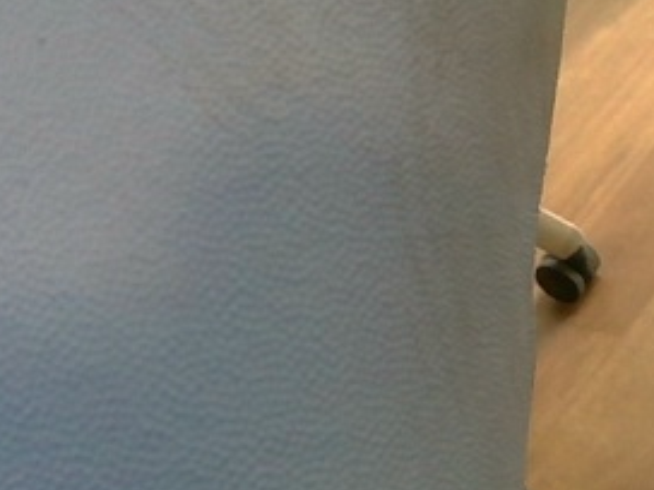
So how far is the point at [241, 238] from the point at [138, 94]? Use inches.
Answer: 0.4 in
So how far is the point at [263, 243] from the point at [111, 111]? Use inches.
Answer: 0.5 in
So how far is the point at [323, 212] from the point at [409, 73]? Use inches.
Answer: 0.4 in
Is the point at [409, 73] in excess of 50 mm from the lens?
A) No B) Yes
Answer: B
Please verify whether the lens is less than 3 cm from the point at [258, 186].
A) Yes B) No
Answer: B
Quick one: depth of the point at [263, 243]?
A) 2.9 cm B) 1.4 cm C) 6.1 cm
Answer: C
